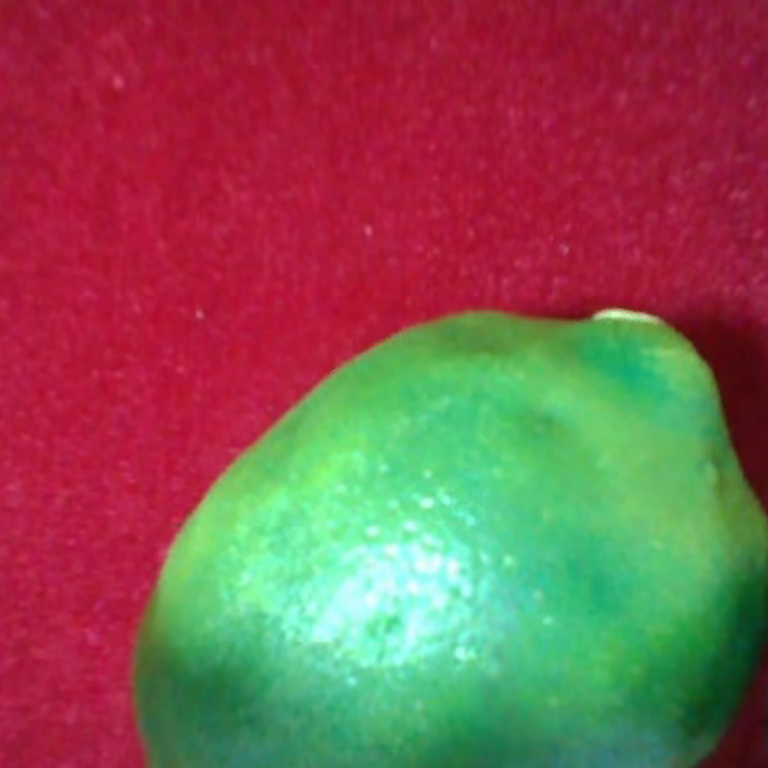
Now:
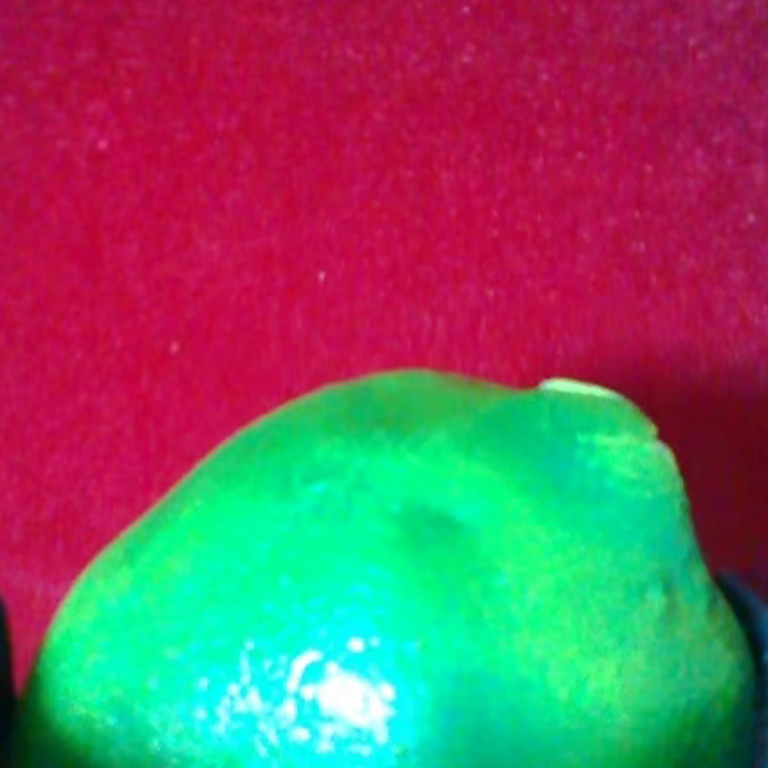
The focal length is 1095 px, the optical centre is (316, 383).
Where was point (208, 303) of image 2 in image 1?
[239, 264]
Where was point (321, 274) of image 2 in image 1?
[367, 228]
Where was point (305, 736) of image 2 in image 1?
moved
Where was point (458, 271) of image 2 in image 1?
[527, 223]
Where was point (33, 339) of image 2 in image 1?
[41, 307]
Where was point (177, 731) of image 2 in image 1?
moved
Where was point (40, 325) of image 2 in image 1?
[49, 291]
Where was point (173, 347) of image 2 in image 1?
[199, 314]
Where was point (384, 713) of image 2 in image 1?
moved
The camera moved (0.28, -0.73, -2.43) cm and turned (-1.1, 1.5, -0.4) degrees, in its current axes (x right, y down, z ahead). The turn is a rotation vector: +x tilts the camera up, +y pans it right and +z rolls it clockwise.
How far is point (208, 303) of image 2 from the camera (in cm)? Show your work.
In image 1: (239, 264)
Lens distortion: small
Without the rotation = (239, 264) rotated by (1.1, -1.5, 0.4) degrees = (211, 242)
Disparity in y = 242 - 303 = -61 px
Pixels from centre = 242 - 383 = -141 px
Depth = (focal length * move down - pixels from centre * move ahead) / disparity = (1095 * (-0.73) - (-141) * (-2.43)) / (-61) = (-799.35 - 342.63) / (-61) = -1141.98 / (-61) = 18.7 cm
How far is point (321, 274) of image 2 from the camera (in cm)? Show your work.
In image 1: (367, 228)
Lens distortion: small
Without the rotation = (367, 228) rotated by (1.1, -1.5, 0.4) degrees = (340, 207)
Disparity in y = 207 - 274 = -67 px
Pixels from centre = 207 - 383 = -176 px
Depth = (focal length * move down - pixels from centre * move ahead) / disparity = (1095 * (-0.73) - (-176) * (-2.43)) / (-67) = (-799.35 - 427.68) / (-67) = -1227.03 / (-67) = 18.3 cm
